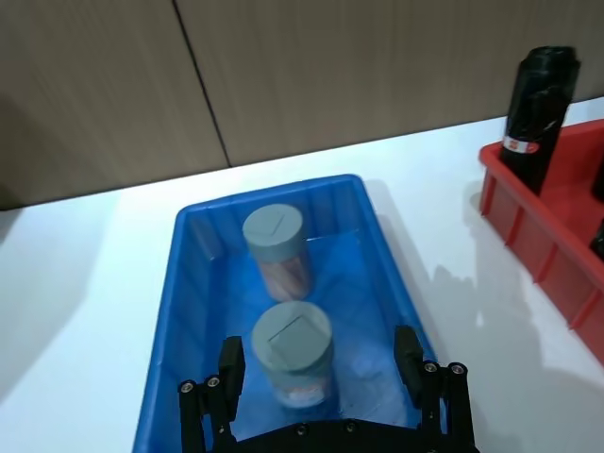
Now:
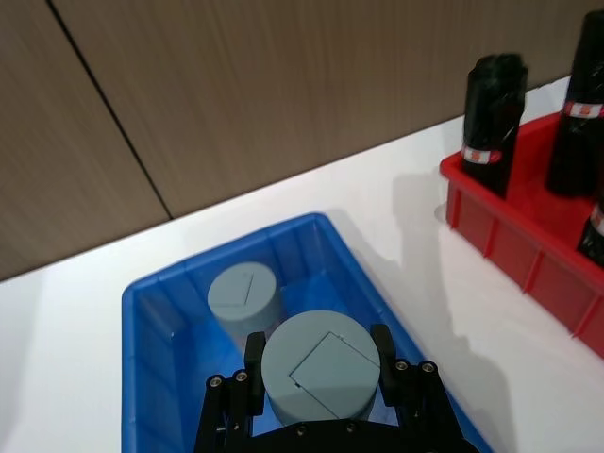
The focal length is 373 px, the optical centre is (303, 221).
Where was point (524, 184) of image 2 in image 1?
[569, 186]
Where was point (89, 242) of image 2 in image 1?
[158, 174]
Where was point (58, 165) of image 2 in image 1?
[144, 103]
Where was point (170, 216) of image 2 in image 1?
[229, 164]
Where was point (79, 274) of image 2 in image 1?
[147, 199]
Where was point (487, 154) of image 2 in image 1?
[525, 144]
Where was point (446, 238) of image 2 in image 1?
[475, 223]
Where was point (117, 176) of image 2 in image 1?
[190, 119]
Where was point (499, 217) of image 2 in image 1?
[523, 206]
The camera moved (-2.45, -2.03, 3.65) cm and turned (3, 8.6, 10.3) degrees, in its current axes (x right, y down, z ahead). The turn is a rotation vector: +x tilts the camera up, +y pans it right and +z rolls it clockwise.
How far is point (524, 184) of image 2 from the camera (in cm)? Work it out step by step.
Same point in image 1: (569, 186)
Lens distortion: small
Without the rotation = (569, 186) rotated by (-3, -8.6, -10.3) degrees = (484, 170)
Shift in x = 484 - 524 = -40 px
Pixels from centre = 484 - 303 = 181 px
Depth = (focal length * move right - pixels from centre * move ahead) / shift = (373 * (-2.45) - 181 * 3.65) / (-40) = (-913.85 - 660.65) / (-40) = -1574.5 / (-40) = 39.4 cm
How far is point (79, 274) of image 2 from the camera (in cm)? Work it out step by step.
Same point in image 1: (147, 199)
Lens distortion: small
Without the rotation = (147, 199) rotated by (-3, -8.6, -10.3) degrees = (77, 253)
Shift in y = 253 - 274 = -21 px
Pixels from centre = 253 - 221 = 32 px
Depth = (focal length * move down - pixels from centre * move ahead) / shift = (373 * (-2.03) - 32 * 3.65) / (-21) = (-757.19 - 116.8) / (-21) = -873.99 / (-21) = 41.6 cm
